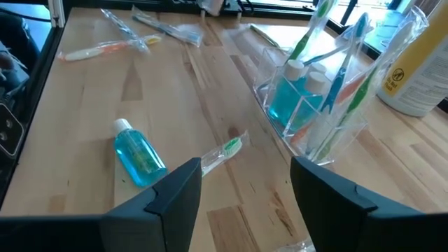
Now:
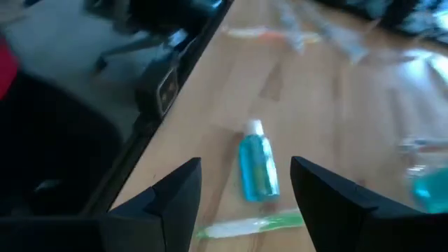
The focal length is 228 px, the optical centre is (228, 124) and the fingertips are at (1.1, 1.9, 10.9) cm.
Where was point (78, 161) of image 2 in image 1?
out of view
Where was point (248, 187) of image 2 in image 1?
[135, 175]
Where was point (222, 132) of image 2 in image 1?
[94, 143]
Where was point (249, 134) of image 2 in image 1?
[119, 133]
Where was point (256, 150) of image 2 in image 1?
[130, 141]
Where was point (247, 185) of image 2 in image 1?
[133, 173]
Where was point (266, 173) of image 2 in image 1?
[147, 156]
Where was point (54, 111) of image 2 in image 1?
out of view
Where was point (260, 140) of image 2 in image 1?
[130, 132]
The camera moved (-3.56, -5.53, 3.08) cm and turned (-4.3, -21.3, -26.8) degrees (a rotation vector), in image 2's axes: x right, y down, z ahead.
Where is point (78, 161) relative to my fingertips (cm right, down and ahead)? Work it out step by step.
Match in image 1: out of view, so can't triangulate
Depth by eye ≈ 21.7 cm
Right of the camera ≈ -14.5 cm
Down from the camera ≈ 3.6 cm
From the fingertips = (right, down, depth) - fingertips = (-14.5, 3.6, 21.7) - (1.1, 1.9, 10.9) = (-15.6, 1.7, 10.8) cm
Between the fingers? no
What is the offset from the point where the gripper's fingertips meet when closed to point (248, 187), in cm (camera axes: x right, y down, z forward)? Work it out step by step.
Match in image 1: (135, 175)
Lens distortion: small
Without the rotation = (135, 175) rotated by (4.3, 21.3, 26.8) degrees = (214, 130)
Disparity in y = 130 - 187 = -57 px
Pixels from centre = 130 - 124 = 6 px
Depth = (focal length · move down - pixels from centre · move ahead) / disparity = (228 · (-5.53) - 6 · 3.08) / (-57) = (-1260.84 - 18.48) / (-57) = -1279.32 / (-57) = 22.4 cm
Right of the camera = (x - centre x) · depth / focal length = (248 - 228) · 22.4 / 228 = 2.0 cm
Down from the camera = (y - centre y) · depth / focal length = (187 - 124) · 22.4 / 228 = 6.2 cm
From the fingertips = (right, down, depth) - fingertips = (2.0, 6.2, 22.4) - (1.1, 1.9, 10.9) = (0.9, 4.3, 11.5) cm
Between the fingers? no
